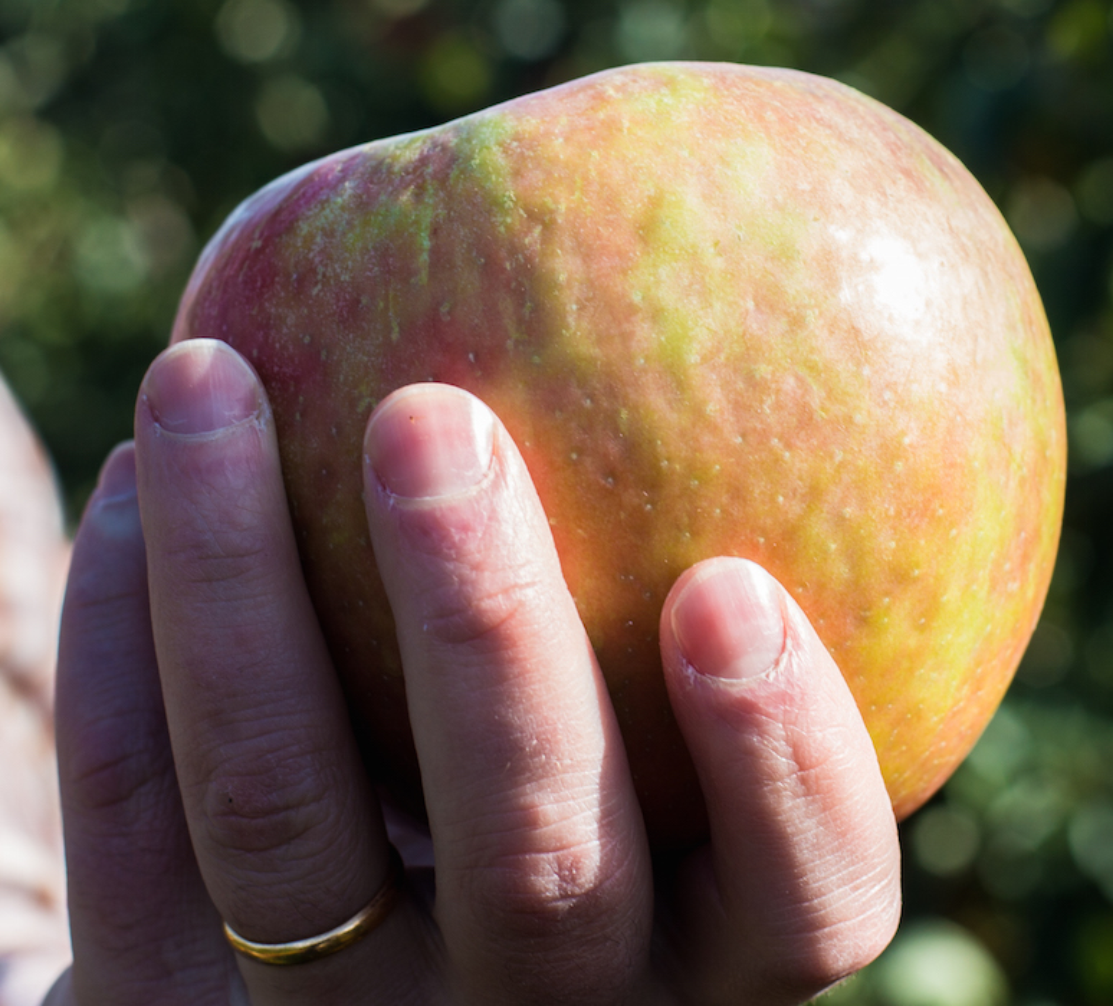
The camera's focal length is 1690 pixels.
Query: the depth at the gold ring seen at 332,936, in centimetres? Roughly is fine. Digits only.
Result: 18
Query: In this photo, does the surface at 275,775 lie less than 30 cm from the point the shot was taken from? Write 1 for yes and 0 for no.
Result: 1
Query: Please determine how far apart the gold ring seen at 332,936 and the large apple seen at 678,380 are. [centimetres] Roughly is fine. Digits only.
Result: 7
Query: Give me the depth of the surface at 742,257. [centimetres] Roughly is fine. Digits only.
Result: 17
